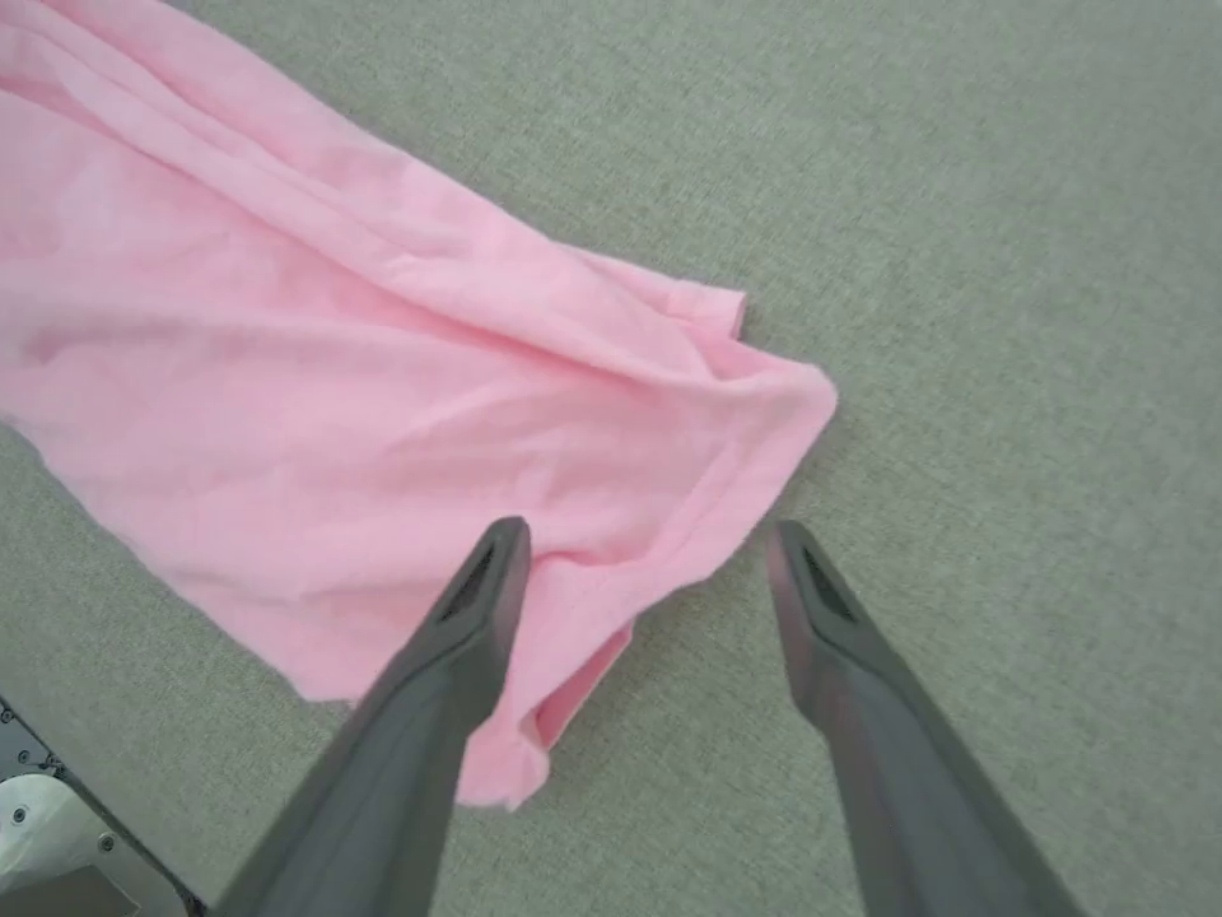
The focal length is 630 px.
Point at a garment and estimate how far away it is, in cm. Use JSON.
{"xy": [315, 371], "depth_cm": 17.6}
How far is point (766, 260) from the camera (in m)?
0.207
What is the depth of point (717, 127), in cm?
22.3
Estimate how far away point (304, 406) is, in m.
0.174
